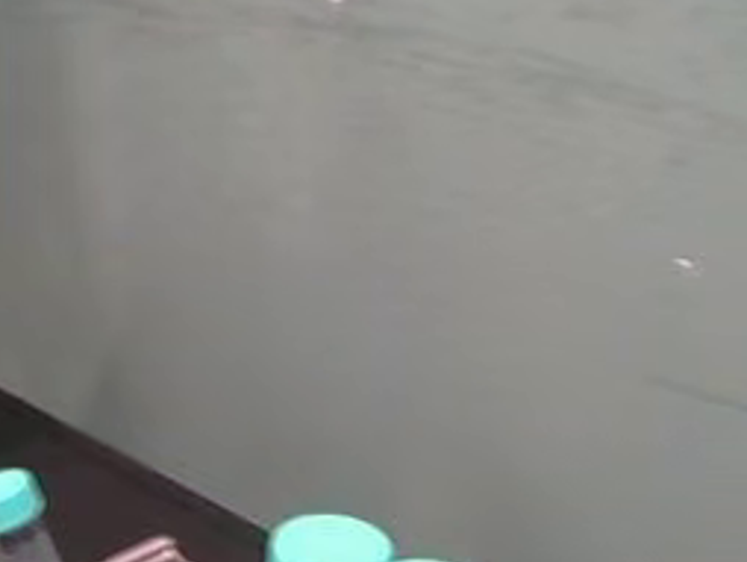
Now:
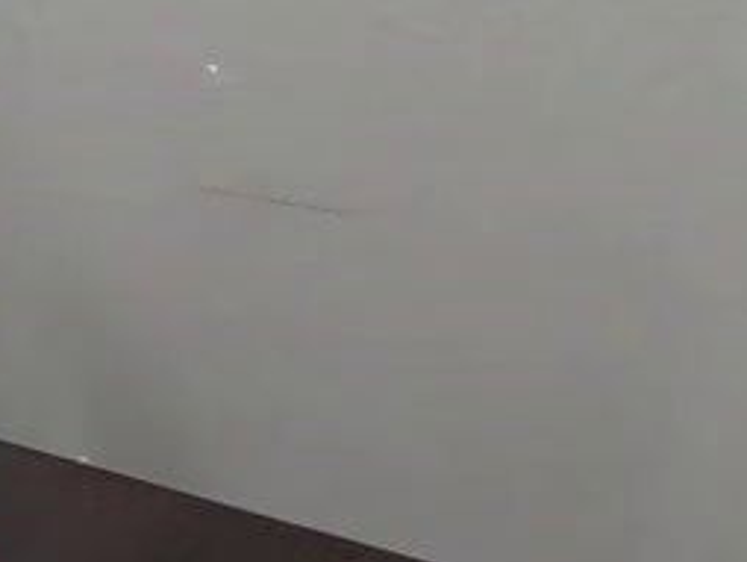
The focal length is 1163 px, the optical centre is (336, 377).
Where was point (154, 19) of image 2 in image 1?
[632, 210]
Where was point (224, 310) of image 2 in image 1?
[652, 501]
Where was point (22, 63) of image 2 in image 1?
[488, 234]
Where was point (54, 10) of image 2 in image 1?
[531, 190]
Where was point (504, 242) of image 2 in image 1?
out of view
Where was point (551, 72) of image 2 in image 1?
out of view
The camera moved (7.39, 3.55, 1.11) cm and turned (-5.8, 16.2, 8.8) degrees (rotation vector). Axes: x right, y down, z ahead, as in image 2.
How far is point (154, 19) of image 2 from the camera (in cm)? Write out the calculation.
In image 1: (632, 210)
Lens distortion: small
Corrected for the turn = (632, 210) rotated by (5.8, -16.2, -8.8) degrees = (263, 75)
Disparity in x = 263 − 154 = 109 px
Pixels from centre = 263 − 336 = -73 px
Depth = (focal length × move right − pixels from centre × move ahead) ÷ disparity = (1163 × 7.39 − (-73) × 1.11) ÷ 109 = (8594.57 − (-81.03)) ÷ 109 = 8675.6 ÷ 109 = 79.6 cm
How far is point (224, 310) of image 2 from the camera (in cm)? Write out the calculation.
In image 1: (652, 501)
Lens distortion: small
Corrected for the turn = (652, 501) rotated by (5.8, -16.2, -8.8) degrees = (322, 357)
Disparity in x = 322 − 224 = 98 px
Pixels from centre = 322 − 336 = -14 px
Depth = (focal length × move right − pixels from centre × move ahead) ÷ disparity = (1163 × 7.39 − (-14) × 1.11) ÷ 98 = (8594.57 − (-15.54)) ÷ 98 = 8610.11 ÷ 98 = 87.9 cm
